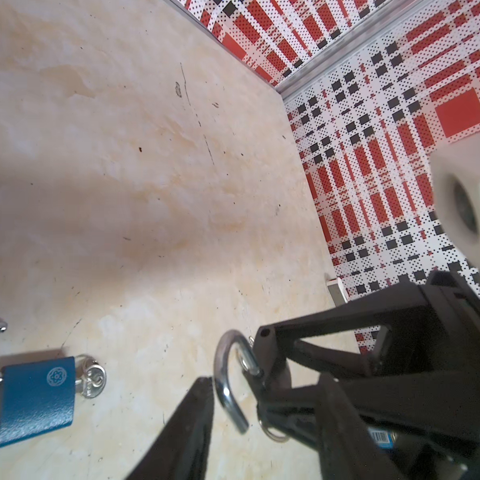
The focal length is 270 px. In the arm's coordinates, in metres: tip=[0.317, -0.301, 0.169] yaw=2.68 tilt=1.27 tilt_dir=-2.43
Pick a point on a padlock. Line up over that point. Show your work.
Padlock: pixel (38, 387)
Going straight down, the gripper lands at: (76, 416)
Error right in the image ~ -0.025 m
Error up in the image ~ 0.012 m
Image right, in the arm's axes = (cos(yaw), sin(yaw)) = (cos(2.68), sin(2.68)) = (-0.895, 0.445)
Image up, in the arm's axes = (-sin(yaw), cos(yaw)) = (-0.445, -0.895)
Move = error right * image right + error up * image up = -0.025 * (-0.895, 0.445) + 0.012 * (-0.445, -0.895) = (0.017, -0.022) m
New position = tip + move = (0.317, -0.301) + (0.017, -0.022) = (0.334, -0.323) m
Distance to move = sqrt(0.017**2 + (-0.022)**2) = 0.028 m
Lined up before moving (within 0.02 m)? 0.028 >= 0.02, so no
